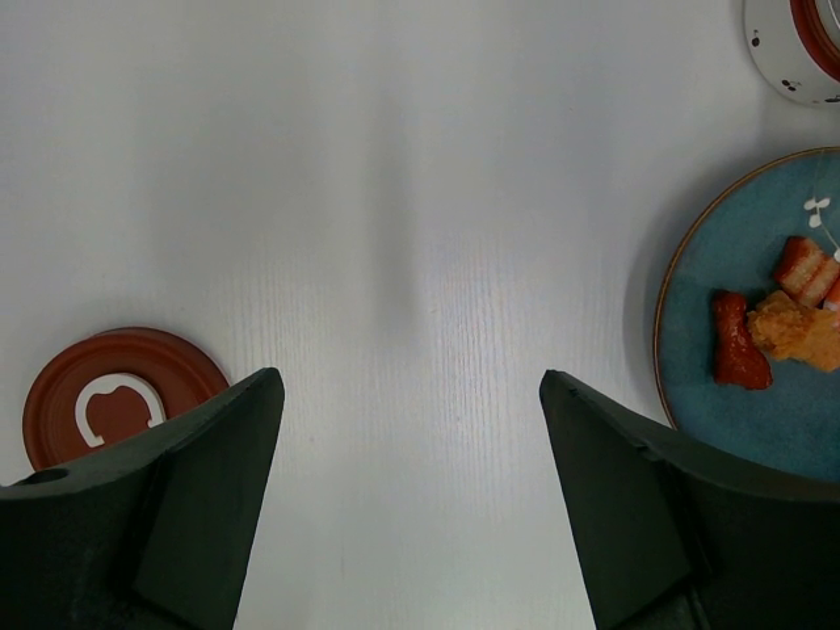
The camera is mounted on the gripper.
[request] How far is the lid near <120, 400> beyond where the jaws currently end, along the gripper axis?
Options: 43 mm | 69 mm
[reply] 69 mm
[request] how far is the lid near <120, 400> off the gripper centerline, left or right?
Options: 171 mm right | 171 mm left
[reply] 171 mm left
